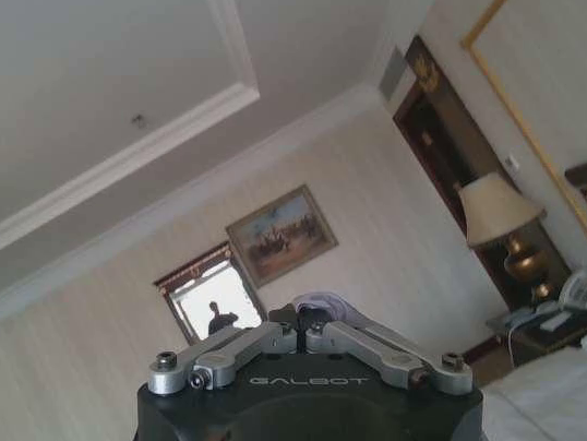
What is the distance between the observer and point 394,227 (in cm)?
373.7

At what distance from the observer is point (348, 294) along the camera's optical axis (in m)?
3.688

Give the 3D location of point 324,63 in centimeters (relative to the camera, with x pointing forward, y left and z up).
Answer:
(295.5, -21.3, 108.3)

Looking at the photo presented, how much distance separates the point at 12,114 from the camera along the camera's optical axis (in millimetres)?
1853

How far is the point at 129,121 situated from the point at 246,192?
4.803 feet

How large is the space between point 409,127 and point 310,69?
118.5 cm

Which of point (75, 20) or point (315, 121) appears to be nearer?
point (75, 20)

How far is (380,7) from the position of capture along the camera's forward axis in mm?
2612

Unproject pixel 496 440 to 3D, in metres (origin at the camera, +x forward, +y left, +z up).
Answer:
(1.357, -0.635, -0.688)

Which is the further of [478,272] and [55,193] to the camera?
[478,272]

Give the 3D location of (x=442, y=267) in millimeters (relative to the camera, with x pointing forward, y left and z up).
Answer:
(3696, -1265, -405)

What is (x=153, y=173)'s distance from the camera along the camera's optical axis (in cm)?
308.2

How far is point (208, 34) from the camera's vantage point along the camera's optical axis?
83.73 inches

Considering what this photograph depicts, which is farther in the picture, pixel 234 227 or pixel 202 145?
pixel 234 227

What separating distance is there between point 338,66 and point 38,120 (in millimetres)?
2047

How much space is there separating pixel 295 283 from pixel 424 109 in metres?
1.812

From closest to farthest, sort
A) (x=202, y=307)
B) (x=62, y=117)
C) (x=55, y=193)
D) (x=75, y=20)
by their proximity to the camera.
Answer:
1. (x=75, y=20)
2. (x=62, y=117)
3. (x=55, y=193)
4. (x=202, y=307)

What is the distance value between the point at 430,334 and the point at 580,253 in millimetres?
1601

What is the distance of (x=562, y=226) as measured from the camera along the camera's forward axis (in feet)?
7.653

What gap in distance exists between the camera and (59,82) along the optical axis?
183.5 cm

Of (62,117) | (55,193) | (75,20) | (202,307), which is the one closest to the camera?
(75,20)

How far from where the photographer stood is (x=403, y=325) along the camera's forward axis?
3664 millimetres

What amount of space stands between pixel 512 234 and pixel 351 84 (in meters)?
1.961
